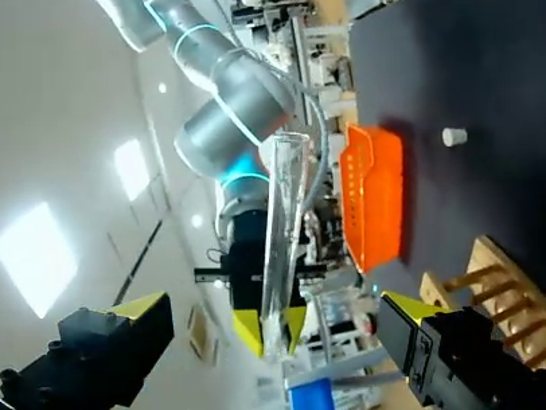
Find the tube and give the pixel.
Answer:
(279, 233)

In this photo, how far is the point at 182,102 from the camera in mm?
4941

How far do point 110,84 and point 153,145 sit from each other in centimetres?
118.1

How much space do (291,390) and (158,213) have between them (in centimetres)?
358.9

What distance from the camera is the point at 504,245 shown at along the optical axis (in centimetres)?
23.6

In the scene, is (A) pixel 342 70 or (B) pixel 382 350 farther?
(A) pixel 342 70

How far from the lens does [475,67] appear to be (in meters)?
0.227

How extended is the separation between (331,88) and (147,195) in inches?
99.30

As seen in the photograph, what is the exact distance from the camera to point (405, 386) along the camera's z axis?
2362mm

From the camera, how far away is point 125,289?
8.079ft

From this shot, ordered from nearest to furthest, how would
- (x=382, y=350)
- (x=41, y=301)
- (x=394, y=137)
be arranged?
(x=382, y=350), (x=394, y=137), (x=41, y=301)

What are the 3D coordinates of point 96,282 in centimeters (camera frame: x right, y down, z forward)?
(-149.6, 67.9, 203.1)

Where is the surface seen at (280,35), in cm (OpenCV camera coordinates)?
(4.9, -110.9, 163.9)

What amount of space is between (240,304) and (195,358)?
4.242 m

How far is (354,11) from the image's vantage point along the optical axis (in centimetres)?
195.0

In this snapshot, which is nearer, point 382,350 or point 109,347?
point 109,347

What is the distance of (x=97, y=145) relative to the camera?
236.2 centimetres

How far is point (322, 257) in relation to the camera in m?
2.481
